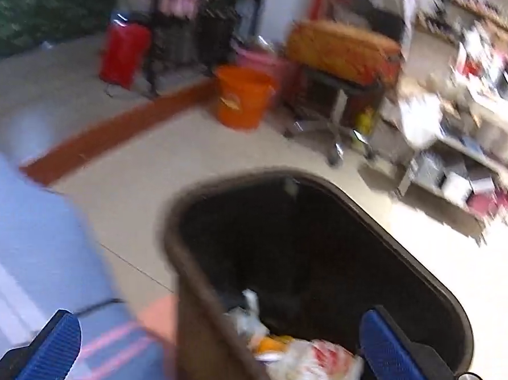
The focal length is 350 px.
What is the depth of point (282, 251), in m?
0.452
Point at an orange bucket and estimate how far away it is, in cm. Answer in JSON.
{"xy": [246, 91], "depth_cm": 160.5}
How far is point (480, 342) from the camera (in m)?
0.934
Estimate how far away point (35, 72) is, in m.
1.710
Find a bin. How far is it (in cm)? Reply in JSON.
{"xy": [280, 234], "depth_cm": 43.6}
